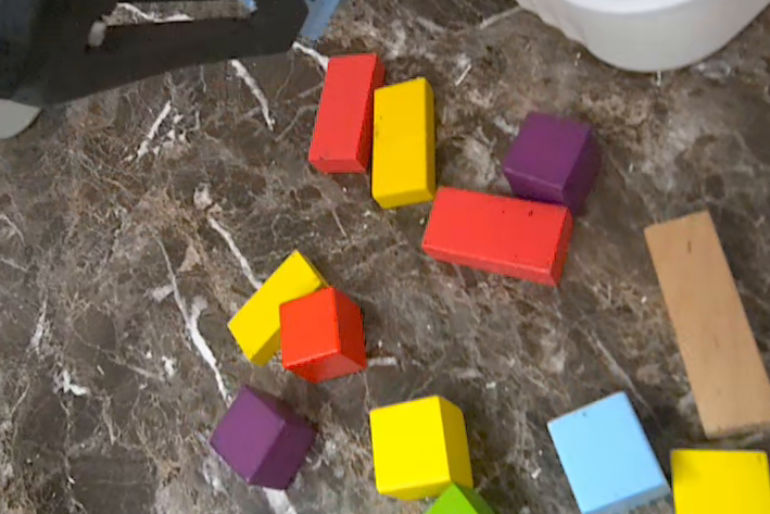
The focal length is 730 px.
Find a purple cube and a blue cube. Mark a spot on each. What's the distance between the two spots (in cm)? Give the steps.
Purple cube: pixel (262, 439), depth ≈ 31.3 cm
Blue cube: pixel (602, 443), depth ≈ 25.2 cm
Offset in the image plane ≈ 12.5 cm
Depth offset = 31.3 − 25.2 = 6.1 cm
Total distance = √(offset in the image plane² + depth offset²) = √(12.5² + 6.1²) = 13.9 cm
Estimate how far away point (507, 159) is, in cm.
31.6
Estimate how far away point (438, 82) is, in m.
0.39
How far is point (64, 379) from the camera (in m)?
0.42
